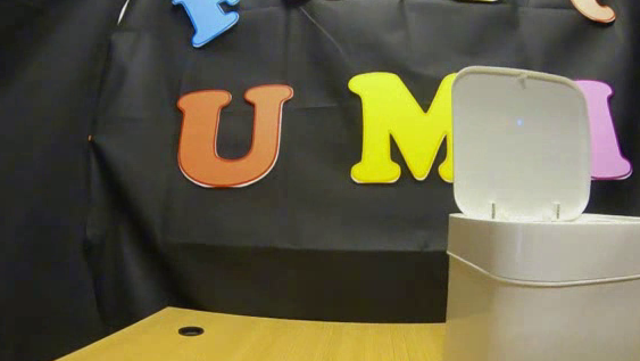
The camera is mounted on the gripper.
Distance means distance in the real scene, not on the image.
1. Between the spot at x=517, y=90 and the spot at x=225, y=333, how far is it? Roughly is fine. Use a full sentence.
The spot at x=225, y=333 and the spot at x=517, y=90 sit about 0.66 m from each other.
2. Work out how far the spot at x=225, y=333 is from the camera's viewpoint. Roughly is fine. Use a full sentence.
Seen from the camera, the spot at x=225, y=333 lies at a depth of 0.62 m.
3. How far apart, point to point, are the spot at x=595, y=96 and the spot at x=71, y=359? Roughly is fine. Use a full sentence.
Measured point to point, the spot at x=595, y=96 and the spot at x=71, y=359 are 1.27 m apart.
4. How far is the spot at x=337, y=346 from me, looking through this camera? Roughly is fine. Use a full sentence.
The estimated depth of the spot at x=337, y=346 from the camera is 0.58 m.
